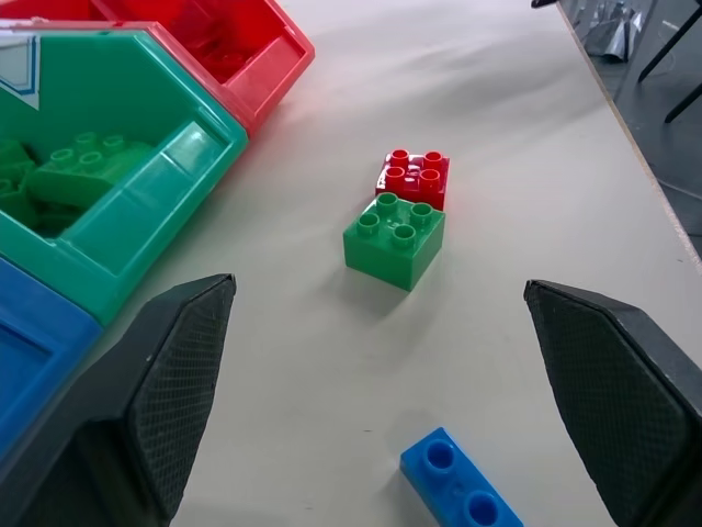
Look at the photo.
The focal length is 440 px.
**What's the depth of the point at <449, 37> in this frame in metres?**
0.364 m

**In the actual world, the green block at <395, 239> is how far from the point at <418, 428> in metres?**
0.070 m

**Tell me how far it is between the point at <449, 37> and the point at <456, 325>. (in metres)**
0.297 m

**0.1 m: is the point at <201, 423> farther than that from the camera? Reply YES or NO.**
NO

